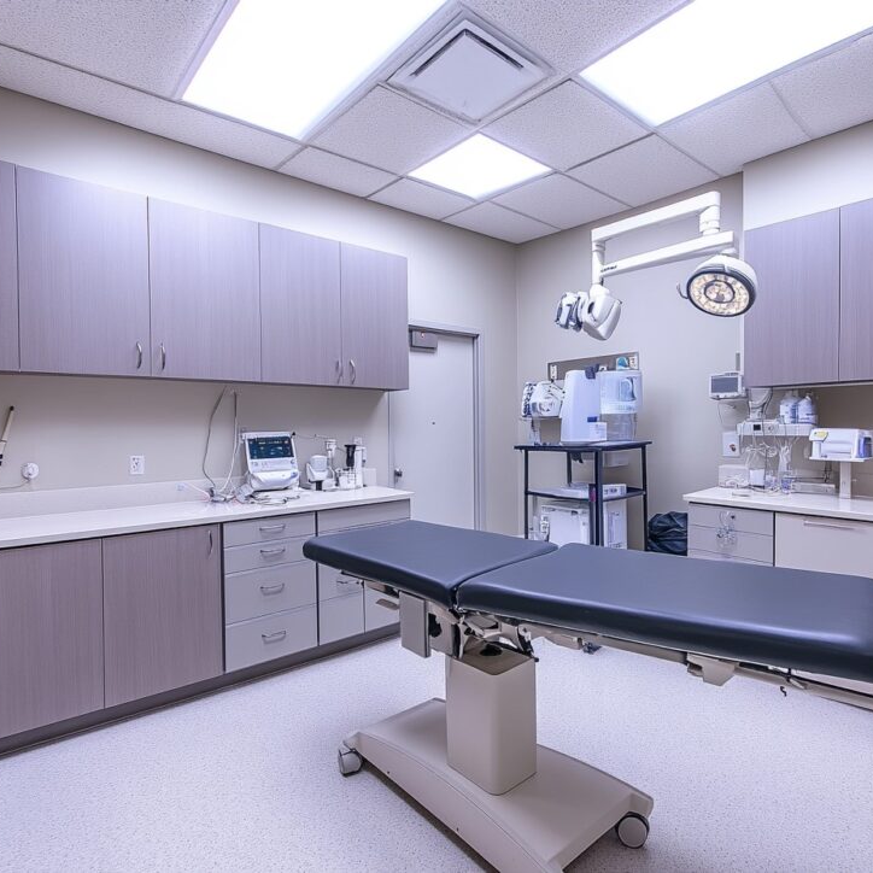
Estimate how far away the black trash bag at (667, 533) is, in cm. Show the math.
Endpoints: (670, 511), (670, 554)
True size ≈ 28.1 cm
Apparent size = 554 - 511 = 43 px
Focal length ≈ 580 px
Distance = focal length * true size / apparent size = 580 * 28.1 / 43 = 379.0 cm
